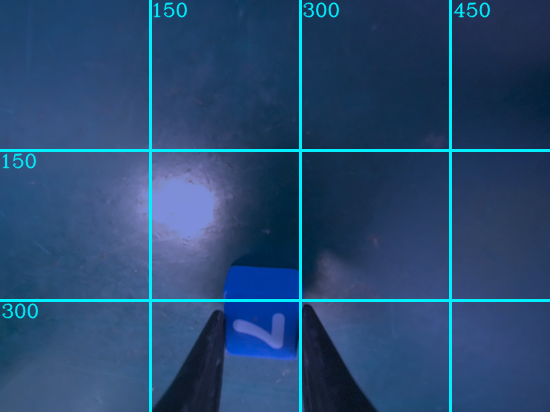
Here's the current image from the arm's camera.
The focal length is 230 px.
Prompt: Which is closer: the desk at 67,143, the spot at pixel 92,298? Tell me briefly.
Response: Closer: the desk at 67,143

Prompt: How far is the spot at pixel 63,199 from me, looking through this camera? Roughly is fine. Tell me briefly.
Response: It's about 88mm away.

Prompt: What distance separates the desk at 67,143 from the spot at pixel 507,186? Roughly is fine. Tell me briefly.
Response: About 165mm.

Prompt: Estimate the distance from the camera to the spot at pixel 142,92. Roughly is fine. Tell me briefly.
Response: That's 75mm.

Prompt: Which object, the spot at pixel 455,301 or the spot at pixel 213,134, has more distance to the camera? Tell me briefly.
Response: The spot at pixel 455,301 is more distant.

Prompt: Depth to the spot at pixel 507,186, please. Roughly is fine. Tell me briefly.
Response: That's 91mm.

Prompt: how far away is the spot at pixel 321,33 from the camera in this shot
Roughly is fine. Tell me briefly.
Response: It's roughly 71mm from the lens.

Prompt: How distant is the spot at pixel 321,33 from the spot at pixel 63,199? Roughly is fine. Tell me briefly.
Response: About 114mm.

